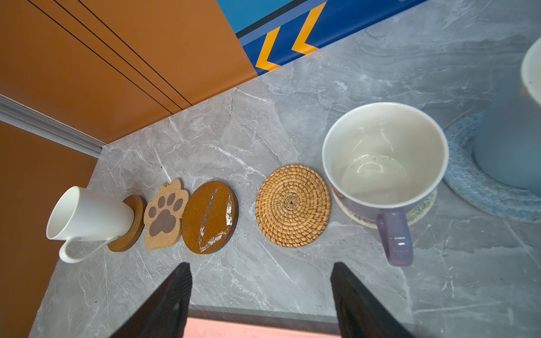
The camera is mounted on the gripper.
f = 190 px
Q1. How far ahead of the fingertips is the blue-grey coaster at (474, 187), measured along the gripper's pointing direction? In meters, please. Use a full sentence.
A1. Measured along the approach axis, the fingertips are short of the blue-grey coaster at (474, 187) by 0.09 meters.

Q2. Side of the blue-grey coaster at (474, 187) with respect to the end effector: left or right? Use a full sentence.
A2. In the photo, the blue-grey coaster at (474, 187) is found to the right of the gripper.

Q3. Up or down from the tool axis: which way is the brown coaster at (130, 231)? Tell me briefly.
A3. Move the gripper down.

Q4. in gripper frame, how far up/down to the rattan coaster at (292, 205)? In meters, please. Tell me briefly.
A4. Move the gripper 0.08 meters down.

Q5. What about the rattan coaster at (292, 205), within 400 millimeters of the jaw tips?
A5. Yes

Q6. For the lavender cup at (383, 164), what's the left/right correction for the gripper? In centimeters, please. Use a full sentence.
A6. With respect to the gripper tips, the lateral displacement of the lavender cup at (383, 164) is 14 centimeters right.

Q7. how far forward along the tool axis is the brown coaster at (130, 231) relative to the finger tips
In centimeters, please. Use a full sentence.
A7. The approach depth from the fingertips to the brown coaster at (130, 231) is about 22 centimeters.

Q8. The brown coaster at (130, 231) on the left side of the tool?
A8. Yes

